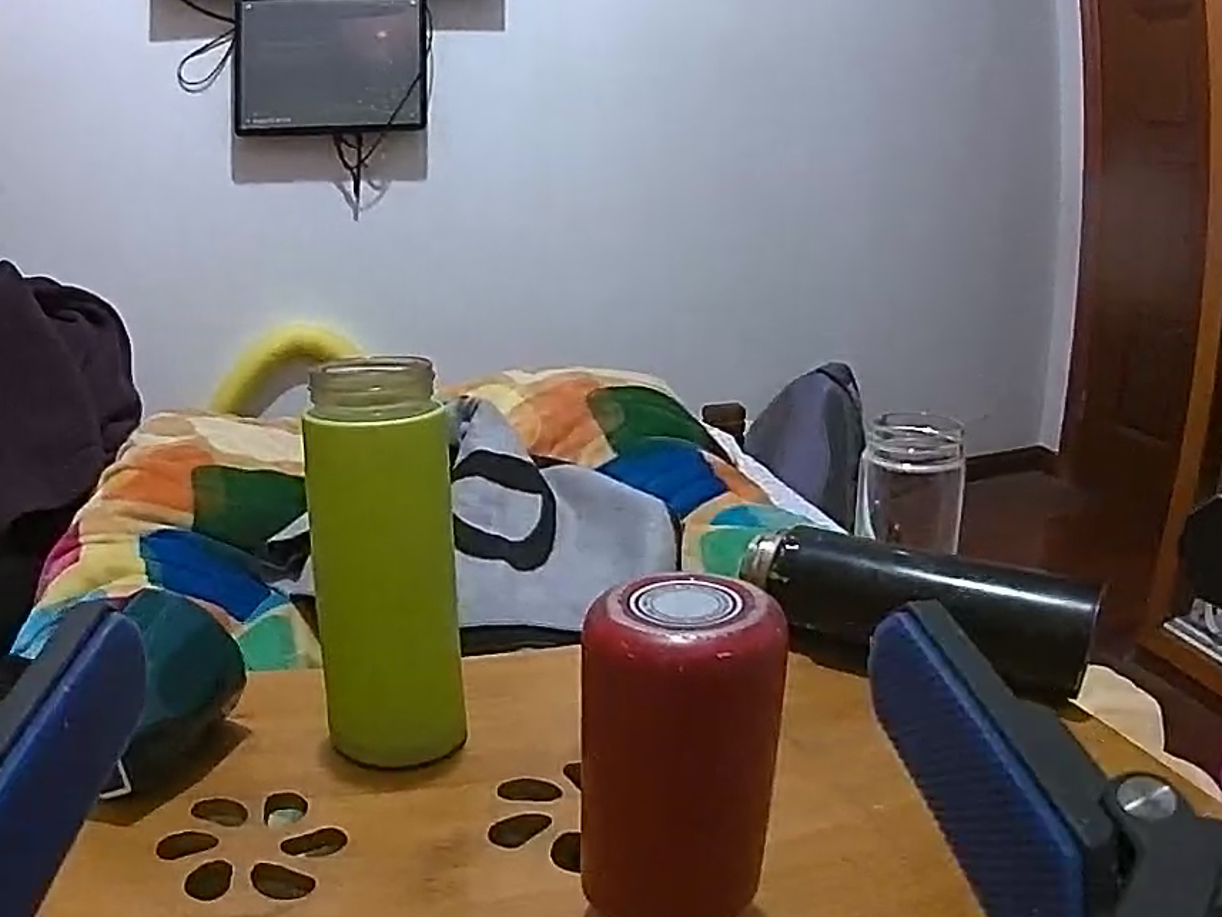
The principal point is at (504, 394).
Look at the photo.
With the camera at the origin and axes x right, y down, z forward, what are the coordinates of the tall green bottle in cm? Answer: (-5.2, 2.9, 34.7)
